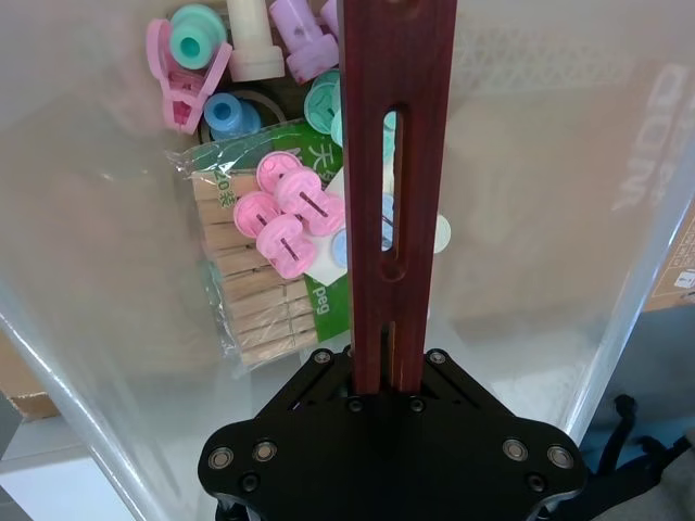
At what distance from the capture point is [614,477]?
1.117m

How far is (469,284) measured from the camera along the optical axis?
0.345 m

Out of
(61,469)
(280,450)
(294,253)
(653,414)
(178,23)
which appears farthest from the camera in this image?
(653,414)

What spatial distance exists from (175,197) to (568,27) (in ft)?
0.804

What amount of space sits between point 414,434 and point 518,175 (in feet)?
0.768

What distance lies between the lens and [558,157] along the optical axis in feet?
0.966

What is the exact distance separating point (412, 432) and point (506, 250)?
0.250 metres

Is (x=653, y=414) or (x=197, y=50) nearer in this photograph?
(x=197, y=50)

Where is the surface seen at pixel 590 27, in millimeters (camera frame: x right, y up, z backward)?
(144, 138, -249)

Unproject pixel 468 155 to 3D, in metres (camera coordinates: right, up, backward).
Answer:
(0.081, 0.069, -0.280)

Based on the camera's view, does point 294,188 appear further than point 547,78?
No

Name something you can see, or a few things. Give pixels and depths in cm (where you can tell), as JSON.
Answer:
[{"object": "dark red bar handle", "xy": [424, 163]}, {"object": "green-labelled packet", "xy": [243, 288], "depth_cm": 25.1}]

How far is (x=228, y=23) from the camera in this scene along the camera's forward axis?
0.206 meters

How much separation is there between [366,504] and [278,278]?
0.172 metres

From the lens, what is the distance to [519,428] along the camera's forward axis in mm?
115

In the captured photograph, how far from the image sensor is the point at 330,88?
219 millimetres

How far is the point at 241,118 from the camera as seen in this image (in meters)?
0.206

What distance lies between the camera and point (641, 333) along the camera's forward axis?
1.352m
